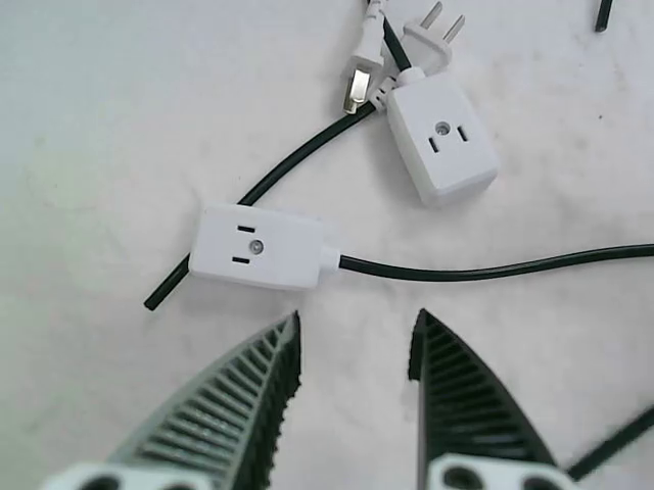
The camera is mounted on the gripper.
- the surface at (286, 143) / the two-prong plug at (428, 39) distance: 6.7 centimeters
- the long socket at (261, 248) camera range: 16.4 centimeters
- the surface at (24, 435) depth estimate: 17.9 centimeters
